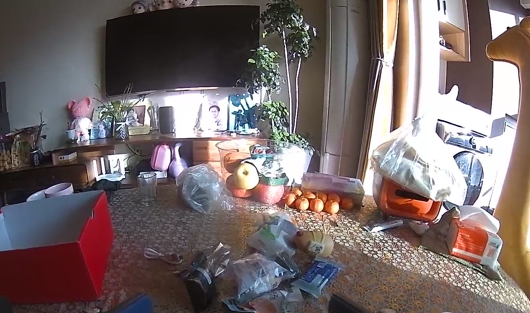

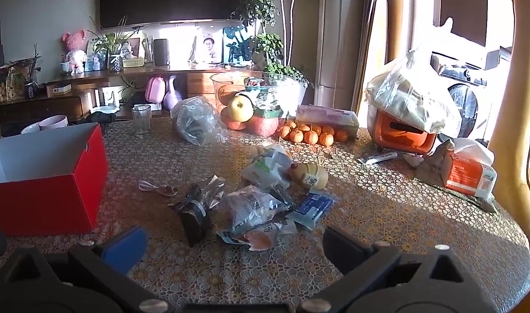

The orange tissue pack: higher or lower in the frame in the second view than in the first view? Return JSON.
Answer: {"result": "higher"}
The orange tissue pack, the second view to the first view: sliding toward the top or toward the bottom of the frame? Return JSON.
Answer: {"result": "toward the bottom"}
